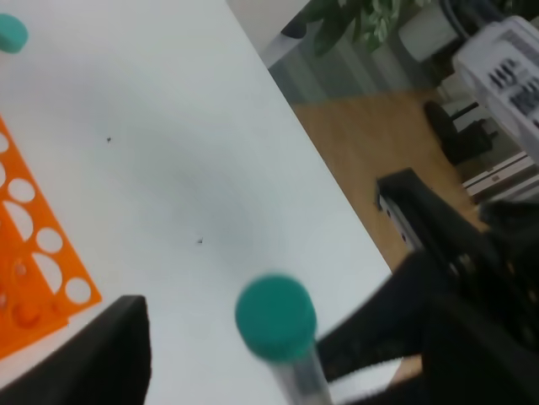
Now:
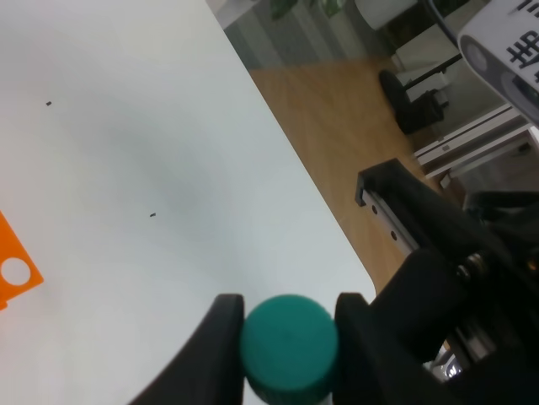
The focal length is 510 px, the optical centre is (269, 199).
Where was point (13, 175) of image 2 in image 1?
[78, 205]
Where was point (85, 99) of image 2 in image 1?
[140, 136]
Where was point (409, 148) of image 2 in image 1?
[457, 179]
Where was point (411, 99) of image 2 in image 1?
[458, 130]
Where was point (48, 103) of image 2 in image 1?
[108, 139]
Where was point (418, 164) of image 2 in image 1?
[467, 194]
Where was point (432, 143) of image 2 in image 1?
[481, 174]
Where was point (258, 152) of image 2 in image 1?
[299, 182]
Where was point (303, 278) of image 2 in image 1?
[343, 305]
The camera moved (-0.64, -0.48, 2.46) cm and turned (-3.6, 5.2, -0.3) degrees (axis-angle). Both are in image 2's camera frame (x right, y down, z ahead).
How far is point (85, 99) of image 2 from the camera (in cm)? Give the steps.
In image 1: (140, 136)
Lens distortion: small
With the camera's turn undone = (140, 136) rotated by (3.6, -5.2, 0.3) degrees = (88, 100)
Parallax in x = 88 - 85 = 3 px, too small to triangulate
Estimated depth ≈ 41.6 cm
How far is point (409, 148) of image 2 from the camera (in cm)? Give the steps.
In image 1: (457, 179)
Lens distortion: small
With the camera's turn undone = (457, 179) rotated by (3.6, -5.2, 0.3) degrees = (407, 149)
Parallax in x = 407 - 409 = -2 px, too small to triangulate
Estimated depth ≈ 282.6 cm
